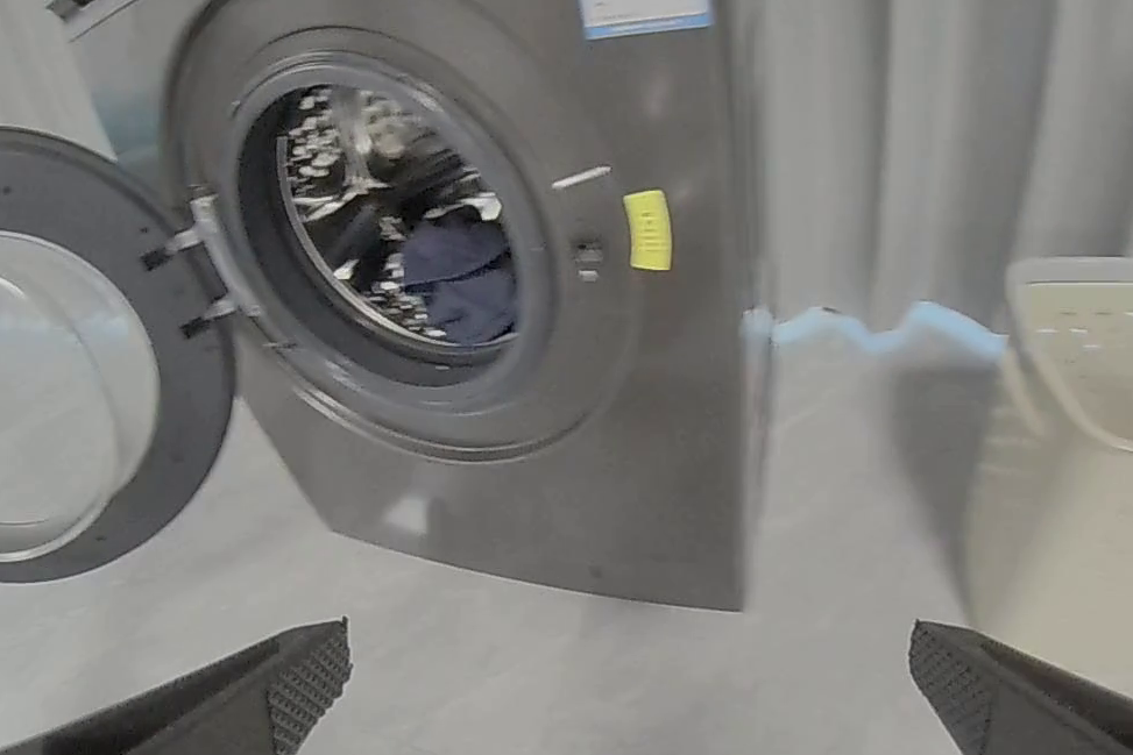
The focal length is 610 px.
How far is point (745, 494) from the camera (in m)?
0.512
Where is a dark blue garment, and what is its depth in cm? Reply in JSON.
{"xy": [461, 254], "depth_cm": 60.6}
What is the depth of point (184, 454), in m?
0.542
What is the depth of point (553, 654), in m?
0.645
